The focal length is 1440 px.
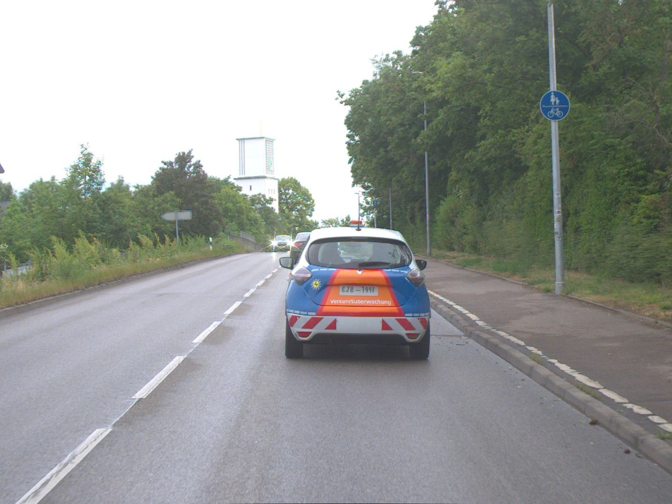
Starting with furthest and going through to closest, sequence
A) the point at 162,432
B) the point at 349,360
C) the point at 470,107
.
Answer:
the point at 470,107 → the point at 349,360 → the point at 162,432

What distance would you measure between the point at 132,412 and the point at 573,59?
2394cm

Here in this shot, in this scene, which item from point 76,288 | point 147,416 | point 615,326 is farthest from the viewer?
point 76,288

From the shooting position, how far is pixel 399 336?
15.9 m

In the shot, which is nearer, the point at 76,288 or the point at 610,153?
the point at 76,288

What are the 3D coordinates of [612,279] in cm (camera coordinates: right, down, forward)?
(586, 59, 3050)

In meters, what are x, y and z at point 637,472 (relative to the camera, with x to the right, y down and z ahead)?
(1.95, 1.42, 9.33)

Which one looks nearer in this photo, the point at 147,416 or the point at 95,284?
the point at 147,416

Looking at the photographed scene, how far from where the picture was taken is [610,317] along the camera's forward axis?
2240cm

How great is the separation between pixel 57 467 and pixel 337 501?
2.01 meters

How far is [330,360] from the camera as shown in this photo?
54.6 ft

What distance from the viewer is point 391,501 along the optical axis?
8.27m

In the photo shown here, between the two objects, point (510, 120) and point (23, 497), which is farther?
point (510, 120)

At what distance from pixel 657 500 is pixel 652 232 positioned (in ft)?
70.4

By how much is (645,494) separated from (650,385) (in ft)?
16.5

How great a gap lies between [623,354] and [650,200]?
15904 mm

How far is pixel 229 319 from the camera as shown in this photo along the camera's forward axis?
939 inches

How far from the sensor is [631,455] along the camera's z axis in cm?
997

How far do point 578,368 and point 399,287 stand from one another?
7.24 feet

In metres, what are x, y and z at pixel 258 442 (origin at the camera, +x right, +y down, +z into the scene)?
(-0.57, 1.39, 10.62)

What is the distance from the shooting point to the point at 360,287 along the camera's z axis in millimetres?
15858

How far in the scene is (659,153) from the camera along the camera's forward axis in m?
32.5

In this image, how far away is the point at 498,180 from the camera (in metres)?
60.3
